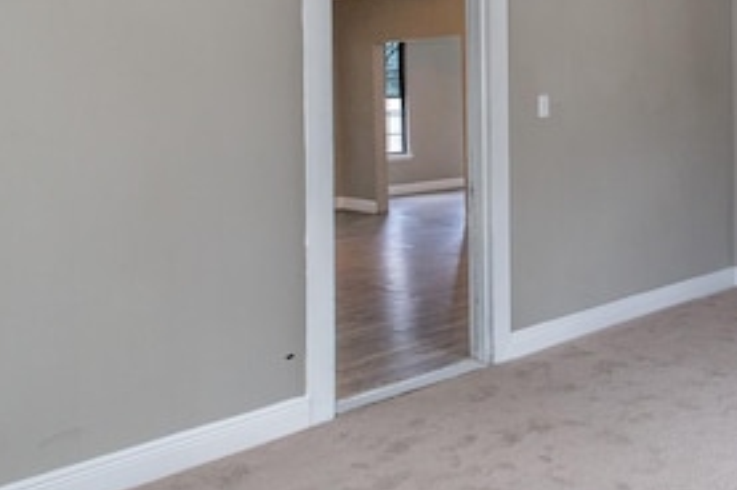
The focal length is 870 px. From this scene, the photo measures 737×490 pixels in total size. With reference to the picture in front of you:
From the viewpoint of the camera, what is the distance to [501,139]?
417 centimetres

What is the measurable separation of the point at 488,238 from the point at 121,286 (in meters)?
1.77

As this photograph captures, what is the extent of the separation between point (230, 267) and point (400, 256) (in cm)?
409

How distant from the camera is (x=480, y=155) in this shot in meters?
4.18

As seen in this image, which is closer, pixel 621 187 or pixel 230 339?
pixel 230 339

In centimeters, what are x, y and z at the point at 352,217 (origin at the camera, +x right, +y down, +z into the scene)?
(-14, -34, 1011)

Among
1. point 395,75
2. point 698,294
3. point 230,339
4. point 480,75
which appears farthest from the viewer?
point 395,75

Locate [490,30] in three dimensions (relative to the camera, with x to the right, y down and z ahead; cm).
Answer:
(59, -104, 408)

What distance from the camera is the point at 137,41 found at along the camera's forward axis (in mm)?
3027

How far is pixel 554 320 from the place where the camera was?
4.53m

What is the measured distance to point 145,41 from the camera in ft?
9.98

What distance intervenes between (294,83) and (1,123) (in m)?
1.03

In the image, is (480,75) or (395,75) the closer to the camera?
(480,75)

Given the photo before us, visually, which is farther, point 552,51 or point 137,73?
point 552,51

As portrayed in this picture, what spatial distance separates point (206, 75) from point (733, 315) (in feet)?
10.9

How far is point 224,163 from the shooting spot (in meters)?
3.28

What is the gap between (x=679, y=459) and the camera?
9.91 ft

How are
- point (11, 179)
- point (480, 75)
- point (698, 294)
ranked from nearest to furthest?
point (11, 179) < point (480, 75) < point (698, 294)

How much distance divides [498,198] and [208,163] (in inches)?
60.5

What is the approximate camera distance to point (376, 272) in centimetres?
665

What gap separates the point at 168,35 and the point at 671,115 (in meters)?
3.21

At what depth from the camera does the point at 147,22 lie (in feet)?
9.97

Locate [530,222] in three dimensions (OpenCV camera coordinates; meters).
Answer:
(0.83, -0.12, 4.38)
